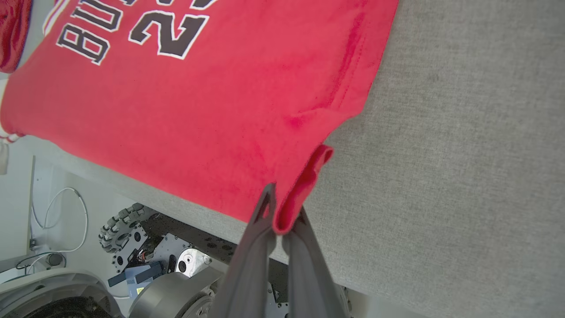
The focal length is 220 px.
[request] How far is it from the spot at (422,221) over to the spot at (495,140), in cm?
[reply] approx 6.5 centimetres
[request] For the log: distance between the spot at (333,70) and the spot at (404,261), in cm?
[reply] It comes to 14.1 centimetres.
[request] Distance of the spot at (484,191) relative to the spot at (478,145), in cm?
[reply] That's roughly 2.9 centimetres.
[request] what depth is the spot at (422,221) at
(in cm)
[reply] 14.2 centimetres or so.
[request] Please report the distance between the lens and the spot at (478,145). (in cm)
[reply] Estimated at 12.9 centimetres.
